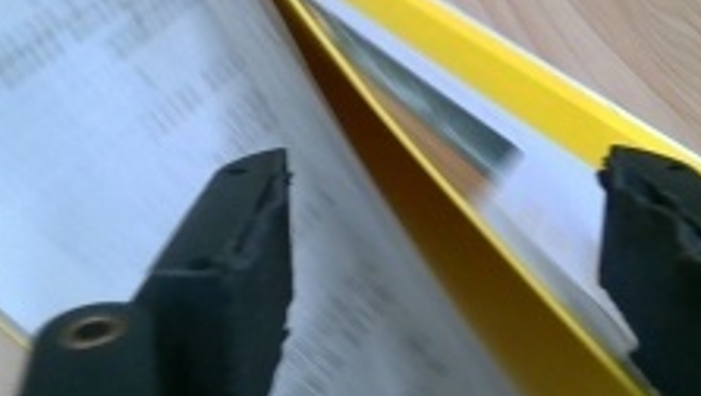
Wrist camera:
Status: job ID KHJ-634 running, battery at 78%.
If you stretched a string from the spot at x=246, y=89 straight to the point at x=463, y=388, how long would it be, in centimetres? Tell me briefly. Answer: My estimate is 10.3cm.
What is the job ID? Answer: The job ID is KHJ-634.
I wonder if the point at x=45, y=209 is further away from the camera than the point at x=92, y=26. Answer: nope
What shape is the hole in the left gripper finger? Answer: Round
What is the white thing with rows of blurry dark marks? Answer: A printed page
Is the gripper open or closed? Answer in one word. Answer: Open
